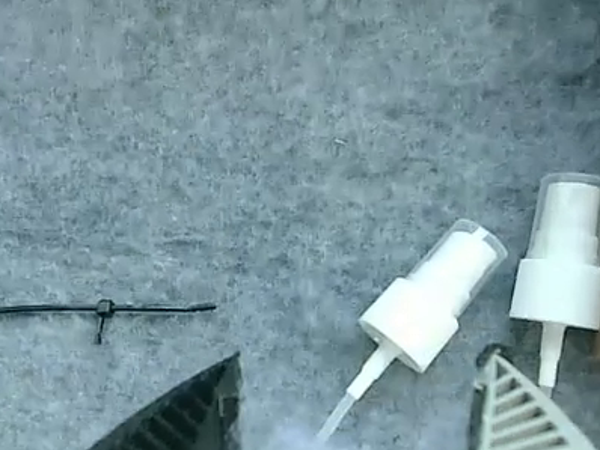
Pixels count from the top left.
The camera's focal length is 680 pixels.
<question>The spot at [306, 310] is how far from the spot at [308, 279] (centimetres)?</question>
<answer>1.0 cm.</answer>
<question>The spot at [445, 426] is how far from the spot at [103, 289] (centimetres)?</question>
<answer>11.1 cm.</answer>
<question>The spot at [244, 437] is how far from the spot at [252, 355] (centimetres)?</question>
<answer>2.4 cm.</answer>
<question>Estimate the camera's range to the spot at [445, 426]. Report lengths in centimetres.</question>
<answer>19.4 cm.</answer>
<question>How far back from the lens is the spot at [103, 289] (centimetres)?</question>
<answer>20.8 cm.</answer>
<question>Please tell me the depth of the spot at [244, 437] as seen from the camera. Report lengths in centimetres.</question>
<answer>19.7 cm.</answer>
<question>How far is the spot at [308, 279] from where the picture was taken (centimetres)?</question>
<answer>20.5 cm.</answer>
